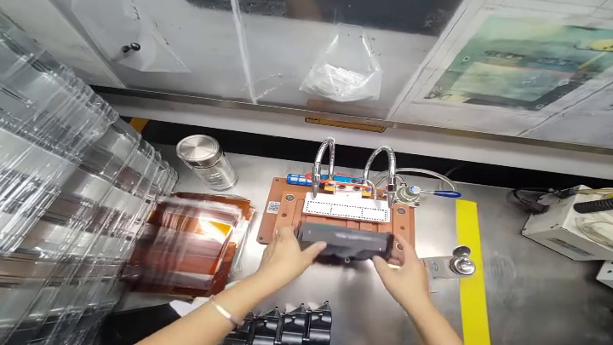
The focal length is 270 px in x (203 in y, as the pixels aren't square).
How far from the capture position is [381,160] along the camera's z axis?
1.922 feet

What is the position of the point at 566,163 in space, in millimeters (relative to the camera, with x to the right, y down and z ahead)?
(528, -23, 553)

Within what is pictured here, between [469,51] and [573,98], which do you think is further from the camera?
[573,98]

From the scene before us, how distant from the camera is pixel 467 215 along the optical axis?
0.64m

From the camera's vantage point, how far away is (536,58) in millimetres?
302

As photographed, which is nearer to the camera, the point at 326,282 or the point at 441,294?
the point at 441,294

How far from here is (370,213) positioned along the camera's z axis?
0.51 metres

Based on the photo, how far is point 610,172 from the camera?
56.6 cm

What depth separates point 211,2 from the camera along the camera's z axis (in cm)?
28.7

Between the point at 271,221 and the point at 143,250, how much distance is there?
259mm

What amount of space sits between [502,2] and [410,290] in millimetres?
437

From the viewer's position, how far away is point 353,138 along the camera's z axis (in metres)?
0.54

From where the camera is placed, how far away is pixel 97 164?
1.247ft

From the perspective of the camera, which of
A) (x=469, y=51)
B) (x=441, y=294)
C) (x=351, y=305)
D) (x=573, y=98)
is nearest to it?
(x=469, y=51)

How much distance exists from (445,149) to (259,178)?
0.42m

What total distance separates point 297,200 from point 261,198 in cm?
12.3

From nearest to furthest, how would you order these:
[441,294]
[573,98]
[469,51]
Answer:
[469,51], [573,98], [441,294]

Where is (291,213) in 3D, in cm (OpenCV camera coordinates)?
(-3.0, 10.9, 52.8)

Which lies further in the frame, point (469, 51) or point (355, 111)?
point (355, 111)

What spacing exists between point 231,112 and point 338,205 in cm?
30.8

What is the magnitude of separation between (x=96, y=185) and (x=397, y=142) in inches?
20.54

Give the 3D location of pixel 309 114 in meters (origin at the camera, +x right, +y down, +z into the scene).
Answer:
(0.006, -0.135, 0.475)

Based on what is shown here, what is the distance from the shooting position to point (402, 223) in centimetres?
53.2
